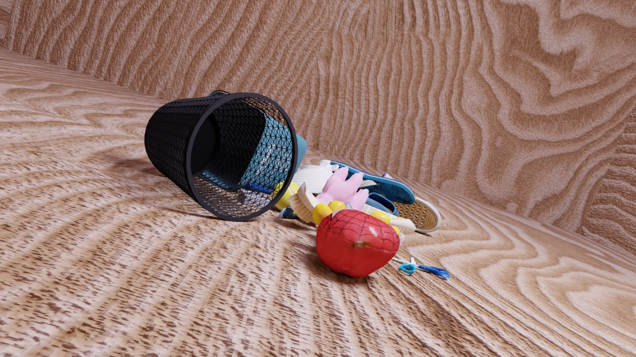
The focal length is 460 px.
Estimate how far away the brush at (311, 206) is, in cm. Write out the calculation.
Opposite edges: (297, 192), (414, 231)
Real size parallel to the image plane ≈ 23.8 cm
Apparent size = √((414 - 297)² + (231 - 192)²) = 123 px
Distance from the camera = focal length × real size / apparent size = 460 × 23.8 / 123 = 89.0 cm
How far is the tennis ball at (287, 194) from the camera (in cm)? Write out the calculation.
Opposite edges: (292, 181), (276, 208)
Real size parallel to the image plane ≈ 6.6 cm
Apparent size = √((292 - 276)² + (208 - 181)²) = 31 px
Distance from the camera = focal length × real size / apparent size = 460 × 6.6 / 31 = 97.9 cm
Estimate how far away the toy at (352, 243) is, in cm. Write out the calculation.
Opposite edges: (315, 242), (400, 242)
Real size parallel to the image plane ≈ 13.6 cm
Apparent size = 400 - 315 = 85 px
Distance from the camera = focal length × real size / apparent size = 460 × 13.6 / 85 = 73.6 cm
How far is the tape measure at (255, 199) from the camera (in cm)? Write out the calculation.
Opposite edges: (236, 195), (269, 202)
Real size parallel to the image plane ≈ 7.1 cm
Apparent size = √((269 - 236)² + (202 - 195)²) = 34 px
Distance from the camera = focal length × real size / apparent size = 460 × 7.1 / 34 = 96.1 cm
